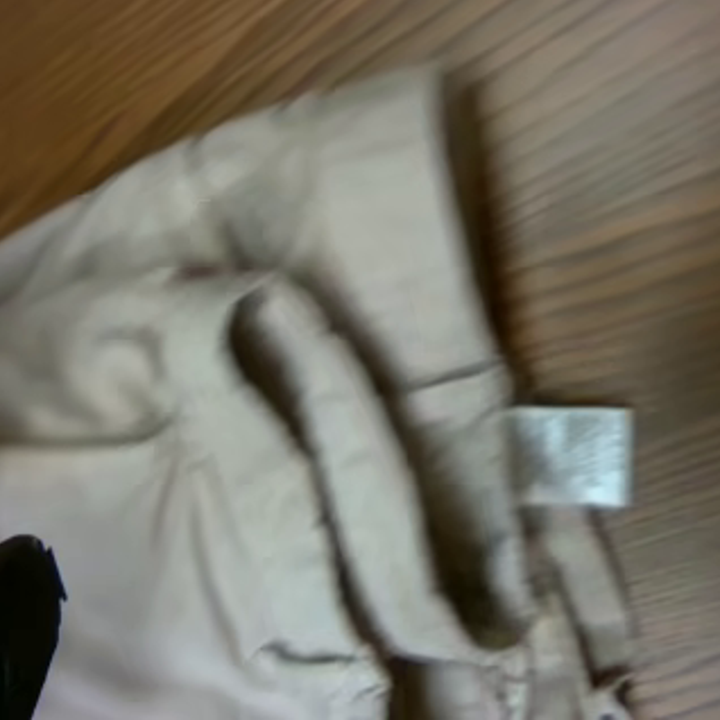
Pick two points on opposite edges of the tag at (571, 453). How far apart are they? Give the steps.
Real size ~ 3.7 cm
Endpoints: (571, 408), (571, 503)
Size in pixels = 503 - 408 = 95 px
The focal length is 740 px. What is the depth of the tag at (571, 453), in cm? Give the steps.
Distance from the camera = focal length * real size / size in pixels = 740 * 3.7 / 95 = 28.8 cm
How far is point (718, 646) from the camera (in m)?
0.268
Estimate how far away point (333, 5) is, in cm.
27.0
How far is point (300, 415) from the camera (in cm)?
23.1
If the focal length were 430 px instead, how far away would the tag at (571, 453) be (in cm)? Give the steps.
Distance from the camera = focal length * real size / size in pixels = 430 * 3.7 / 95 = 16.7 cm
